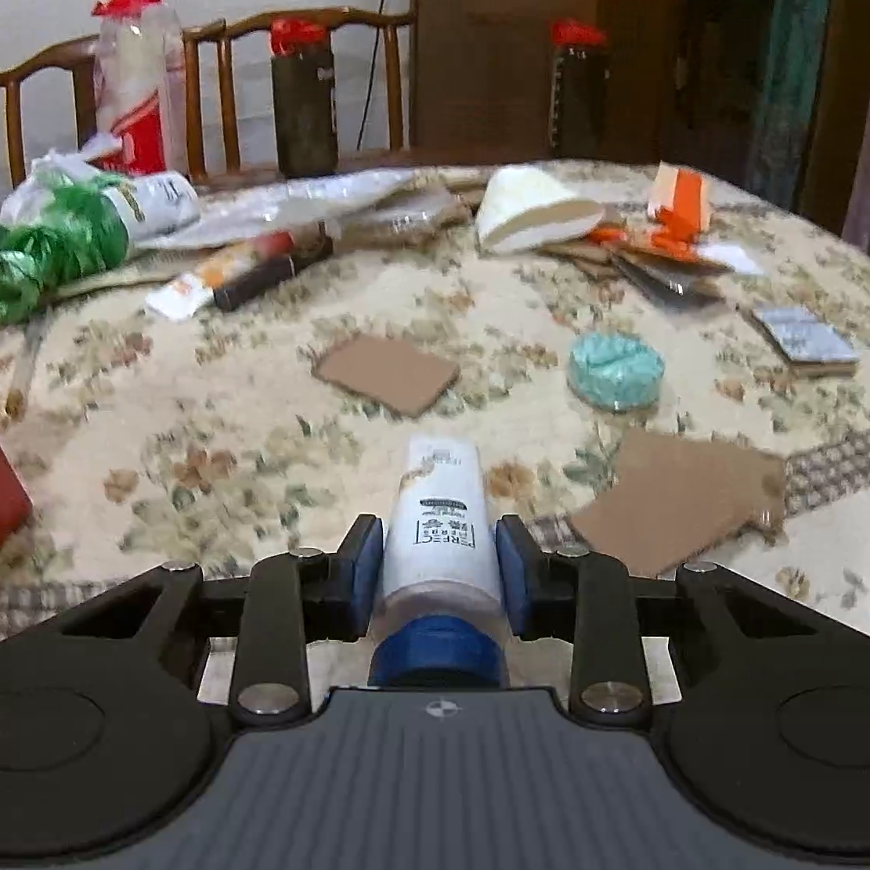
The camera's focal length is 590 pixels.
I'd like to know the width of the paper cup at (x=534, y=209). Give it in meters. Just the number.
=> 0.075
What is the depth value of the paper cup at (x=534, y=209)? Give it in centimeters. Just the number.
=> 38.5
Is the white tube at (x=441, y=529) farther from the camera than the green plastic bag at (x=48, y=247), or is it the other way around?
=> green plastic bag
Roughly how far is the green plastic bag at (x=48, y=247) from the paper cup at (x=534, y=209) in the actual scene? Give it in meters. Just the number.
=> 0.338
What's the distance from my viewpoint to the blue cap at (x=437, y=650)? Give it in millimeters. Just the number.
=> 95
